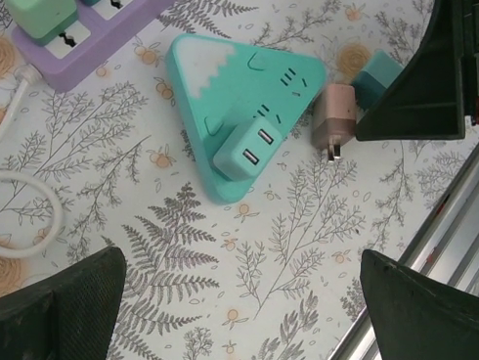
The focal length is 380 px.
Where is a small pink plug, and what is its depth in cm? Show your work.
Position in the image: (331, 118)
Edges: (330, 159), (338, 83)
Size in pixels = sqrt((338 - 330)^2 + (159 - 83)^2) = 76 px
Real size ≈ 6.4 cm
Distance from the camera = focal length * real size / size in pixels = 380 * 6.4 / 76 = 32.0 cm
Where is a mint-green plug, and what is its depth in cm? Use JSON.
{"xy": [251, 149], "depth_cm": 25.8}
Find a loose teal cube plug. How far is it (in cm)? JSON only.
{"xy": [380, 70], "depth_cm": 34.8}
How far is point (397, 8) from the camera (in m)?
0.396
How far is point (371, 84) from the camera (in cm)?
34.6
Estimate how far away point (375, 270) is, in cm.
13.0
